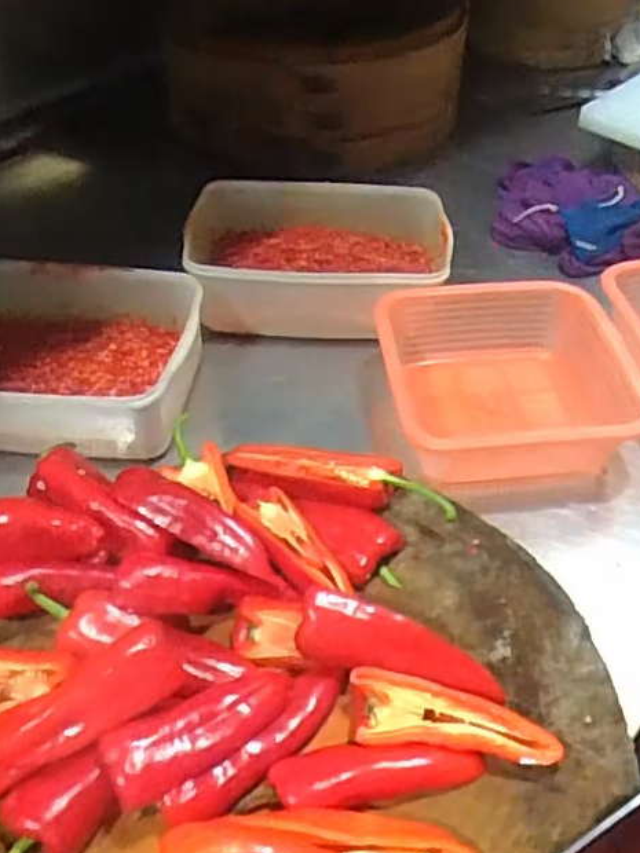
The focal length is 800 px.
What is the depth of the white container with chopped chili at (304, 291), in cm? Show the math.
Endpoints: (182, 257), (451, 265)
Actual size: about 28.3 cm
Size in the image = sqrt((451 - 182)^2 + (265 - 257)^2) = 269 px
Distance from the camera = focal length * actual size / size in the image = 800 * 28.3 / 269 = 84.2 cm
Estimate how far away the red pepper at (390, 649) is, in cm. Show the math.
Endpoints: (296, 637), (498, 682)
Actual size: about 12.4 cm
Size in the image = sqrt((498 - 296)^2 + (682 - 637)^2) = 207 px
Distance from the camera = focal length * actual size / size in the image = 800 * 12.4 / 207 = 47.9 cm
